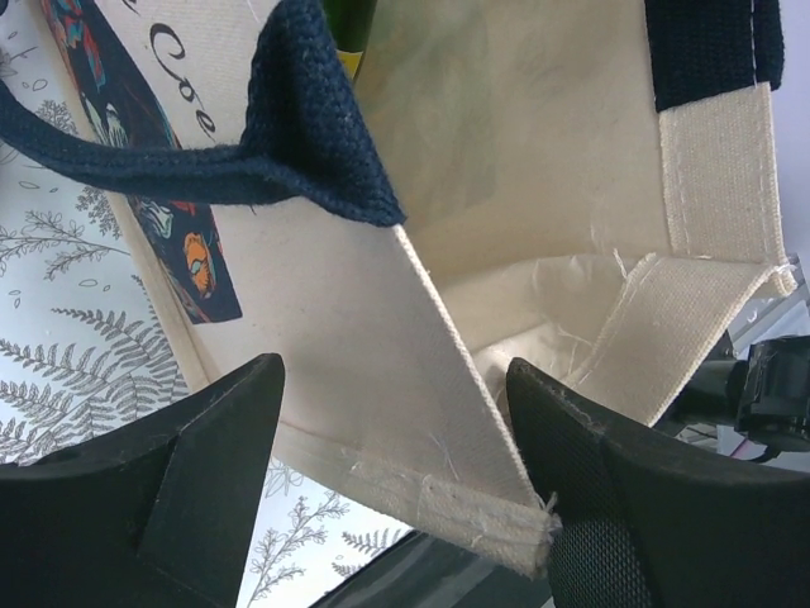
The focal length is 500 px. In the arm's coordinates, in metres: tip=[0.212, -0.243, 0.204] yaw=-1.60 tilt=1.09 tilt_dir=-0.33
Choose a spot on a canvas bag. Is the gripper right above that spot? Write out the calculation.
Canvas bag: pixel (586, 190)
Spot straight below the gripper: (250, 371)
Error right in the picture: about 0.076 m
Error up in the picture: about 0.066 m
Picture right, in the arm's axes = (cos(yaw), sin(yaw)) = (cos(-1.60), sin(-1.60)) = (-0.029, -1.000)
Picture up, in the arm's axes = (-sin(yaw), cos(yaw)) = (1.000, -0.029)
Move = error right * picture right + error up * picture up = 0.076 * (-0.029, -1.000) + 0.066 * (1.000, -0.029) = (0.064, -0.078) m
New position = tip + move = (0.212, -0.243) + (0.064, -0.078) = (0.276, -0.321) m
Distance to move = sqrt(0.064^2 + (-0.078)^2) = 0.101 m
Lined up (within 0.02 m)? 0.101 >= 0.02, so no
